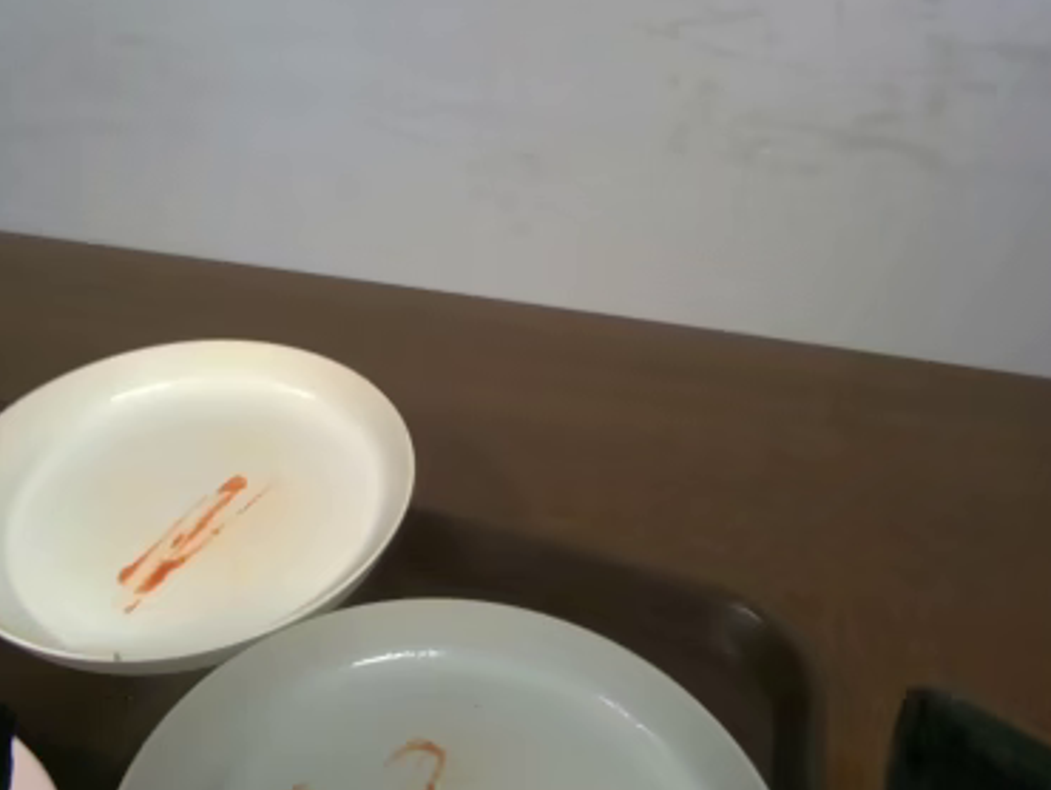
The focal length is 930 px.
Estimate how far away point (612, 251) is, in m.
0.60
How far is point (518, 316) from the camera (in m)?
0.61
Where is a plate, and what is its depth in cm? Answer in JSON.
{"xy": [436, 751], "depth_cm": 29.3}
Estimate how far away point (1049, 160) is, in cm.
52.0
